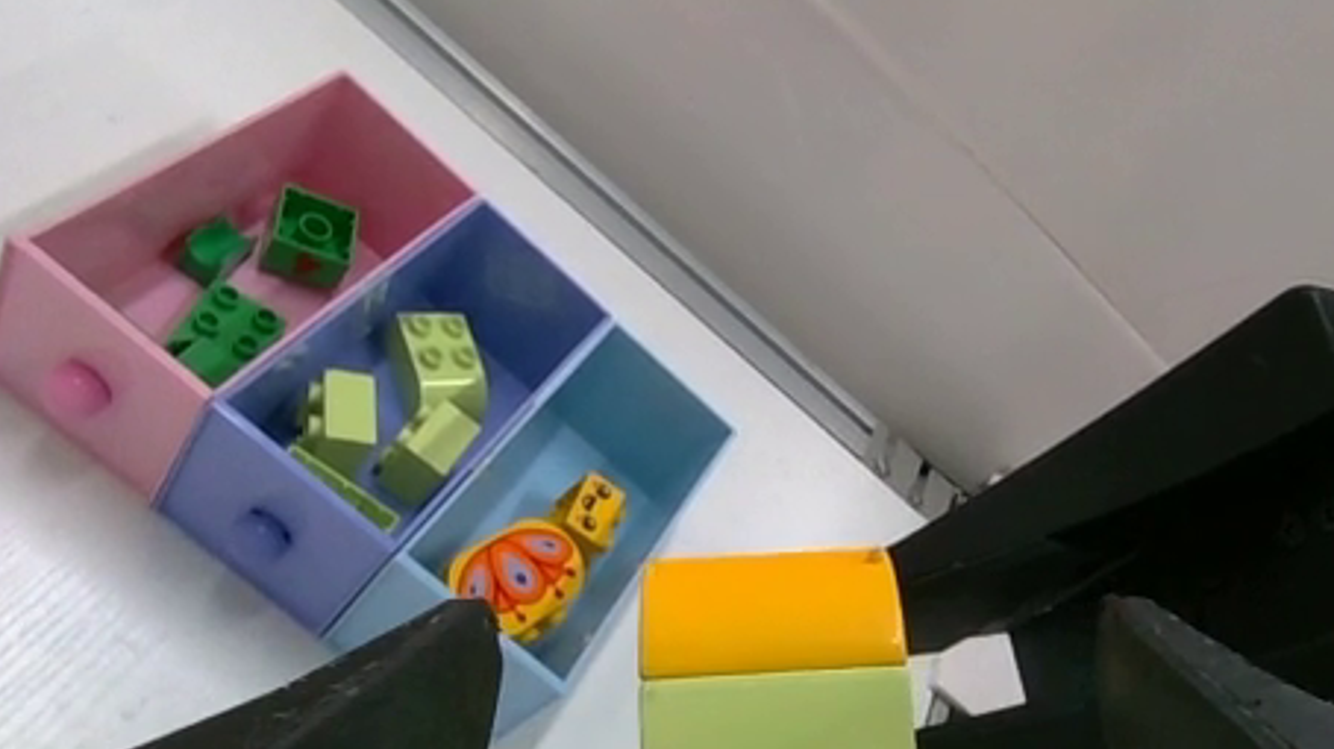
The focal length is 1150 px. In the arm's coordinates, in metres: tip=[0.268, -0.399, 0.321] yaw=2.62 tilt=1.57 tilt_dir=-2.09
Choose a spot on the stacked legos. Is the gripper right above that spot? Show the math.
Stacked legos: at (780, 688)
Spot straight below the gripper: (789, 623)
Gap right in the picture ≈ -0.006 m
Gap up in the picture ≈ -0.015 m
Picture right, in the arm's axes = (cos(yaw), sin(yaw)) = (cos(2.62), sin(2.62)) = (-0.867, 0.498)
Picture up, in the arm's axes = (-sin(yaw), cos(yaw)) = (-0.498, -0.867)
Move = gap right × picture right + gap up × picture up = -0.006 × (-0.867, 0.498) + (-0.015) × (-0.498, -0.867) = (0.013, 0.010) m
New position = tip + move = (0.268, -0.399) + (0.013, 0.010) = (0.281, -0.389) m
Length of the move = √(0.013² + 0.010²) = 0.016 m
Lined up (within 0.02 m)? 0.016 < 0.02, so yes
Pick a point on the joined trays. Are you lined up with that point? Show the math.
Joined trays: at (254, 509)
Spot straight below the gripper: (789, 623)
Gap right in the picture ≈ -0.043 m
Gap up in the picture ≈ 0.161 m
Picture right, in the arm's axes = (cos(yaw), sin(yaw)) = (cos(2.62), sin(2.62)) = (-0.867, 0.498)
Picture up, in the arm's axes = (-sin(yaw), cos(yaw)) = (-0.498, -0.867)
Move = gap right × picture right + gap up × picture up = -0.043 × (-0.867, 0.498) + 0.161 × (-0.498, -0.867) = (-0.043, -0.161) m
New position = tip + move = (0.268, -0.399) + (-0.043, -0.161) = (0.225, -0.560) m
Length of the move = √((-0.043)² + (-0.161)²) = 0.167 m
Lined up (within 0.02 m)? 0.167 ≥ 0.02, so no
